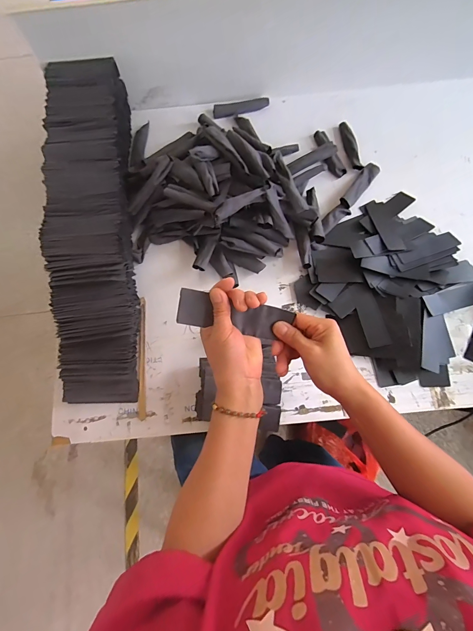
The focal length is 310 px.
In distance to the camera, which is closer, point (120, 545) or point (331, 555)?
point (331, 555)

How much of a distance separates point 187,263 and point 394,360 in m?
0.515

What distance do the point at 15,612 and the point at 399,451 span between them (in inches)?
78.19

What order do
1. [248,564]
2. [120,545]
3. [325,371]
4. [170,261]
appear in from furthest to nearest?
[120,545]
[170,261]
[325,371]
[248,564]

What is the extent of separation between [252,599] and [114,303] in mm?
530

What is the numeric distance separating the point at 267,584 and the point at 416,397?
551 millimetres

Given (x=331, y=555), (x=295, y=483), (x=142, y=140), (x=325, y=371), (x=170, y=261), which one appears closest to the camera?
(x=331, y=555)

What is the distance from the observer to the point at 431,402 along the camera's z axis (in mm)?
656

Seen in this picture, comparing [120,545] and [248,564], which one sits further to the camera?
[120,545]

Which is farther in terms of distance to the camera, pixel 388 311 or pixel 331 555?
pixel 388 311

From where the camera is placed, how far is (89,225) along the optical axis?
60.9cm

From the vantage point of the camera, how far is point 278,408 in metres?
0.606

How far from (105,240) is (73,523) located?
4.400 ft

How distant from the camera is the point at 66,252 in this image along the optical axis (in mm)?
614

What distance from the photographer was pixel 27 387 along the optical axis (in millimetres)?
1692

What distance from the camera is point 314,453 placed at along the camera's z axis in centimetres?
83.6

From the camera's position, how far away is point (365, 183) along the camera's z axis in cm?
76.6

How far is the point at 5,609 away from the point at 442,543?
2.010 metres

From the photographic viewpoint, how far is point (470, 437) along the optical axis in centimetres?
135.6

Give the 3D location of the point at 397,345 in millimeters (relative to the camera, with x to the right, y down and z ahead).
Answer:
(339, 63, 644)

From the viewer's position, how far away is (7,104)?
179.5 cm

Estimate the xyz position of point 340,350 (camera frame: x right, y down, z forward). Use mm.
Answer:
(126, 42, 372)

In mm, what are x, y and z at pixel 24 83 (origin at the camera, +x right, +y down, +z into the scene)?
(-1250, -1368, 1805)
